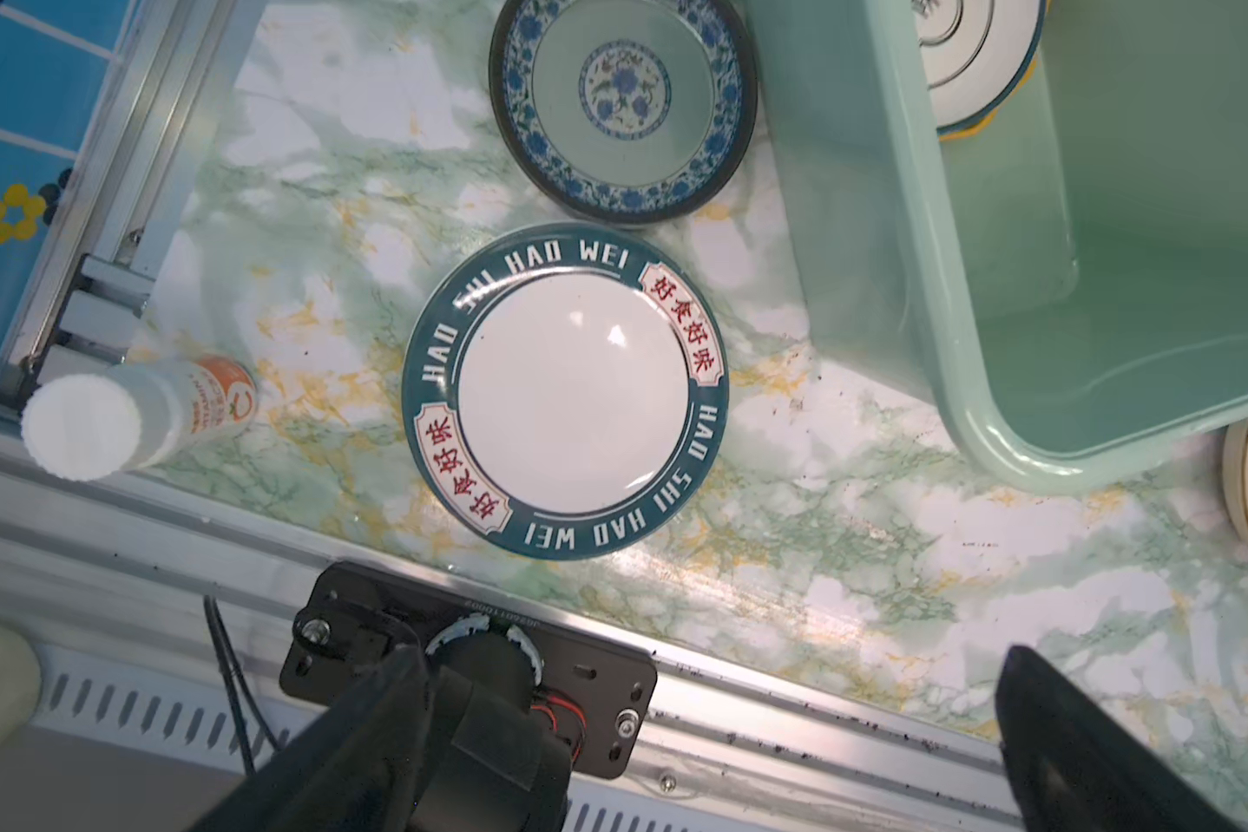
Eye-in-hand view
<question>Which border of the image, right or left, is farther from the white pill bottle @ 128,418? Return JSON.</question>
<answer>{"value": "right"}</answer>
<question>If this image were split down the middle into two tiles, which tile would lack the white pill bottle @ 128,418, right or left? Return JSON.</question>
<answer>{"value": "right"}</answer>
